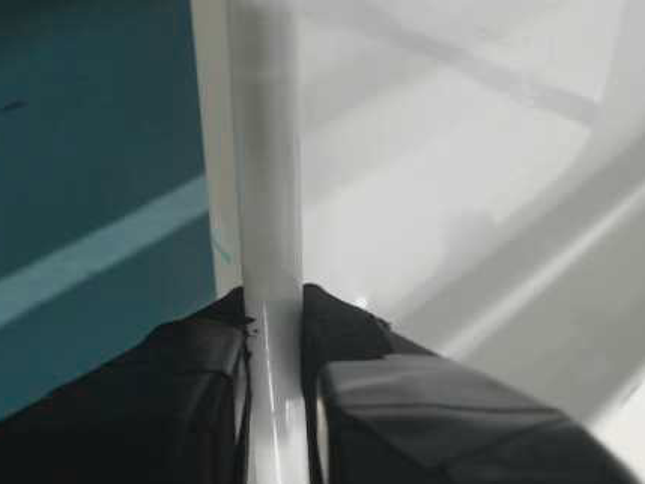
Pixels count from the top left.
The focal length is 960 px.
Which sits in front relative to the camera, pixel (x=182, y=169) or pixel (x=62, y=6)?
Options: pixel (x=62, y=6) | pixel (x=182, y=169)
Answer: pixel (x=62, y=6)
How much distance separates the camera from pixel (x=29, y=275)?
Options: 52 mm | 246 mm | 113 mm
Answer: 246 mm
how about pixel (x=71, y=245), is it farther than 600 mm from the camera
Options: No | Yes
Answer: No
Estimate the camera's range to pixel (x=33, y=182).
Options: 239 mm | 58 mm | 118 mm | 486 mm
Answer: 239 mm
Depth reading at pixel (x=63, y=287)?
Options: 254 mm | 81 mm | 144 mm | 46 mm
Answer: 254 mm
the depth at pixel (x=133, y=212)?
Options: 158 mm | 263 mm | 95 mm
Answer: 263 mm
